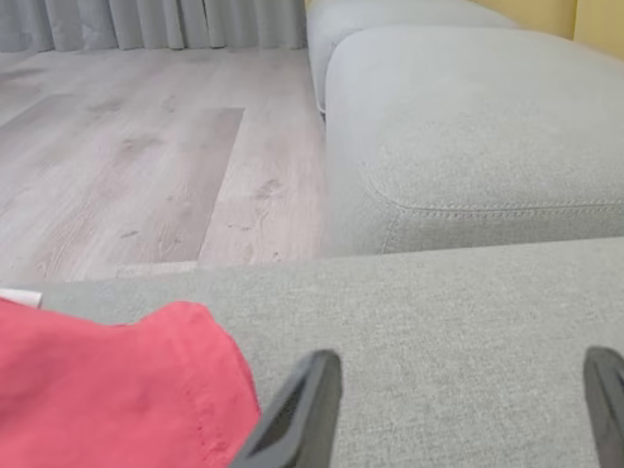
Question: I wonder if the surface at (133,240) is further away from the camera than the surface at (428,378). (yes/no)
Answer: yes

Question: I wonder if the surface at (68,77) is further away from the camera than the surface at (552,345). (yes/no)
Answer: yes

Question: I wonder if the surface at (349,221) is further away from the camera than the surface at (466,421). (yes/no)
Answer: yes

Question: What's the camera depth reading for the surface at (287,281) in centimeters? Round it. Reply in plain English.
Answer: In camera coordinates, the surface at (287,281) has a depth of 33 cm.

Question: how far is the surface at (349,221) from the surface at (133,240) in real life
Measure in centimeters. Round it. Reply in plain English.
Answer: Measured point to point, the surface at (133,240) and the surface at (349,221) are 81 cm apart.

